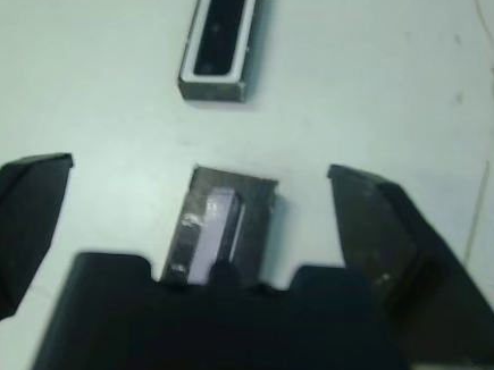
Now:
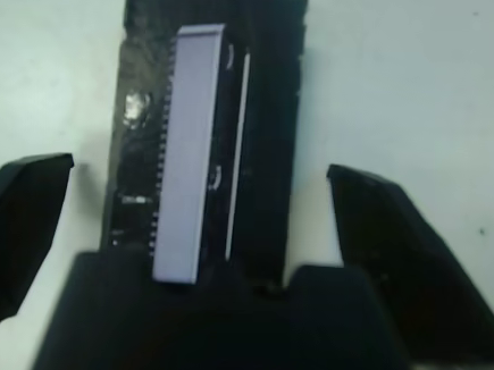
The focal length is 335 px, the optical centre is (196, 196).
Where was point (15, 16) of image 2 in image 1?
[140, 171]
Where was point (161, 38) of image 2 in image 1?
[204, 192]
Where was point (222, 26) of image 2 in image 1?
[234, 190]
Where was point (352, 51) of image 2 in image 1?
[317, 204]
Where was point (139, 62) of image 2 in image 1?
[192, 203]
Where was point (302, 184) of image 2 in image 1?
[279, 279]
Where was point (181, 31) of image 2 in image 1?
[214, 190]
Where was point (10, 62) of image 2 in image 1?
[133, 193]
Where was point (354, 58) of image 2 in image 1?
[318, 208]
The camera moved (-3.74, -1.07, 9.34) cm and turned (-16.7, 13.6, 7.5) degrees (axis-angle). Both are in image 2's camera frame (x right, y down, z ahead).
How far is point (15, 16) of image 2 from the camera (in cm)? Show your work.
In image 1: (140, 171)
Lens distortion: small
With the camera's turn undone = (140, 171) rotated by (16.7, -13.6, -7.5) degrees = (35, 76)
Parallax in y = 76 − 16 = 60 px
Pixels from centre = 76 − 196 = -120 px
Depth = (focal length × move down − pixels from centre × move ahead) / parallax = (335 × (-1.07) − (-120) × 9.34) / 60 = (-358.45 − (-1120.8)) / 60 = 762.35 / 60 = 12.7 cm
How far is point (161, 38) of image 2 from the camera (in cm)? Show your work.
In image 1: (204, 192)
Lens distortion: small
With the camera's turn undone = (204, 192) rotated by (16.7, -13.6, -7.5) degrees = (114, 94)
Parallax in y = 94 − 38 = 56 px
Pixels from centre = 94 − 196 = -102 px
Depth = (focal length × move down − pixels from centre × move ahead) / parallax = (335 × (-1.07) − (-102) × 9.34) / 56 = (-358.45 − (-952.68)) / 56 = 594.23 / 56 = 10.6 cm
